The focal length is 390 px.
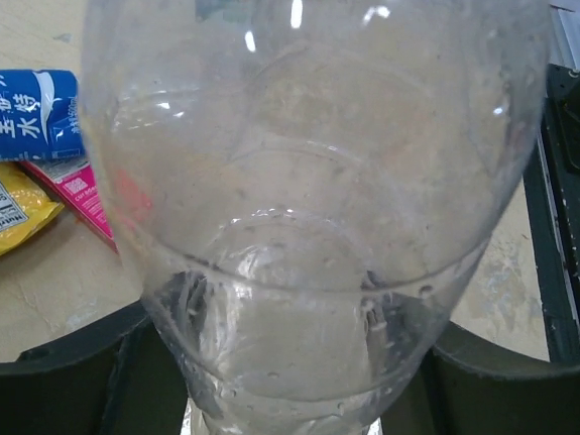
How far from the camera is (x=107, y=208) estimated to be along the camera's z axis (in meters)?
0.286

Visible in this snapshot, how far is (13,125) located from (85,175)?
0.054 m

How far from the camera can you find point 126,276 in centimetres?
29.7

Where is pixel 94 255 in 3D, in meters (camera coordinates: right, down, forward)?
(-0.147, 0.029, 0.301)

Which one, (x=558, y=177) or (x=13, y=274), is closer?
(x=13, y=274)

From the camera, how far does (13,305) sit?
27.4 cm

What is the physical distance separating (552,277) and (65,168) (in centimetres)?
41.7

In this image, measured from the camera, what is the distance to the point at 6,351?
0.845 ft

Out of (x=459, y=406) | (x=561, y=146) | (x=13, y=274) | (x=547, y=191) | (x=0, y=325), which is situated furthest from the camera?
(x=561, y=146)

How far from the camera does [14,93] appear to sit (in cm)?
27.0

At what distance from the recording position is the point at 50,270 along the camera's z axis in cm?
29.0

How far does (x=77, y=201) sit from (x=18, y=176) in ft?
0.187

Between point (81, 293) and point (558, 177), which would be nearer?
point (81, 293)

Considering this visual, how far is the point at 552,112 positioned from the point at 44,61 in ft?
1.896

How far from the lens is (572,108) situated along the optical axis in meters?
0.450

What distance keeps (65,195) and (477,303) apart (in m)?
0.331

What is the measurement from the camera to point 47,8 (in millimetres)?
463

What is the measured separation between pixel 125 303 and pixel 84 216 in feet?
0.228

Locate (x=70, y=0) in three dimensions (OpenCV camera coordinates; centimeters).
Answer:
(-26.5, -26.2, 47.8)

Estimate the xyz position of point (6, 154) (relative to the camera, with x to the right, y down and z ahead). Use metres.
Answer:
(-0.194, -0.043, 0.273)

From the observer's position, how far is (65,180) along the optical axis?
0.294 m

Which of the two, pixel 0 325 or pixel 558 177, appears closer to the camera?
pixel 0 325

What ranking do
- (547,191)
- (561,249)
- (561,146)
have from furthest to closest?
(561,146)
(547,191)
(561,249)
